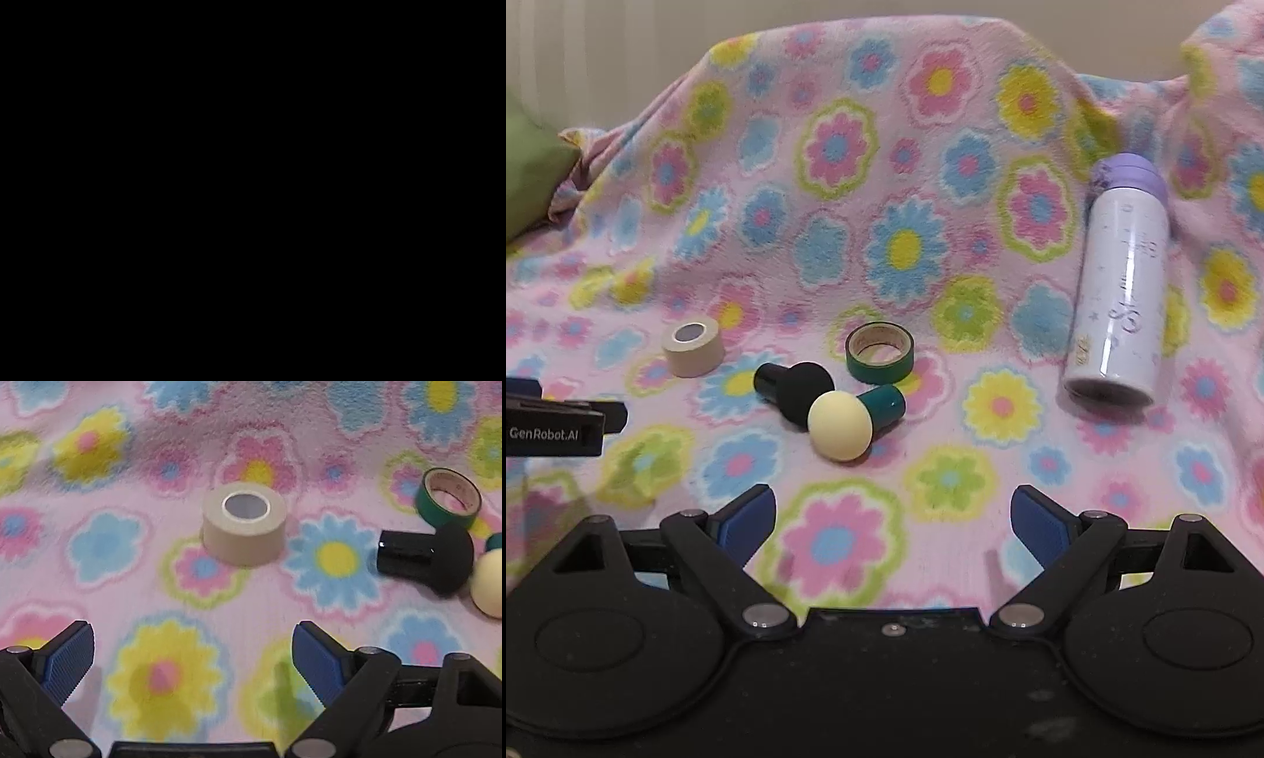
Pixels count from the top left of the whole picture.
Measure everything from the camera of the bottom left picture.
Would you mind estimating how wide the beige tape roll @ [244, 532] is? 2 in
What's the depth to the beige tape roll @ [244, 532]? 9 in
